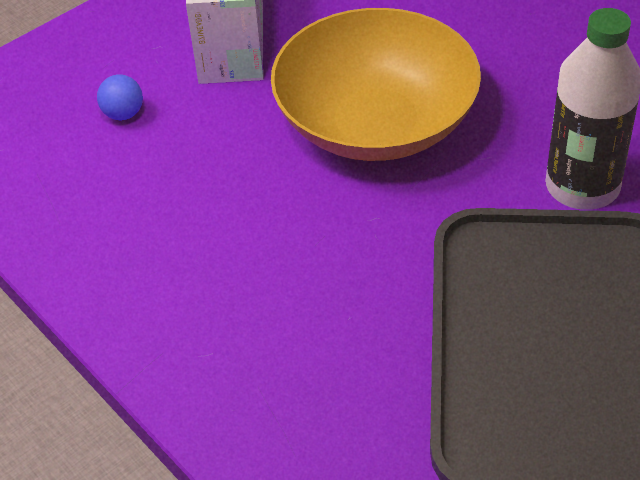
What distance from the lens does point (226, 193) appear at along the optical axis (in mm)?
1031

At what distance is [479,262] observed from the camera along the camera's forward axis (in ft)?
3.168

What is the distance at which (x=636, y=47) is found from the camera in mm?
1128

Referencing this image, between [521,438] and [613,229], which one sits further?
[613,229]

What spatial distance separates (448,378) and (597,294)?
0.139 meters

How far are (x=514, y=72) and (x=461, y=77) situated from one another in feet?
0.236

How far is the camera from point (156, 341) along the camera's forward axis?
36.74 inches

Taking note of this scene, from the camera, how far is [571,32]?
114.6 centimetres

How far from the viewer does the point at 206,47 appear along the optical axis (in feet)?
3.576

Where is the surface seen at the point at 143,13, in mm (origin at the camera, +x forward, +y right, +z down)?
(1193, -170, -218)

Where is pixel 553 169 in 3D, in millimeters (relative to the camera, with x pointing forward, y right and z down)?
(993, 187, -57)

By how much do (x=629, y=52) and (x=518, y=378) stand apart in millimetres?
253

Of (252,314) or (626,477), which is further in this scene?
(252,314)

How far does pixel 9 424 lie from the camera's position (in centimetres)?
193.0

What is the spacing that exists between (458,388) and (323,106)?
0.314 meters

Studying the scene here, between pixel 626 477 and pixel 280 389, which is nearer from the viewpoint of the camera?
pixel 626 477

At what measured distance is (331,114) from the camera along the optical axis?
108.2 centimetres
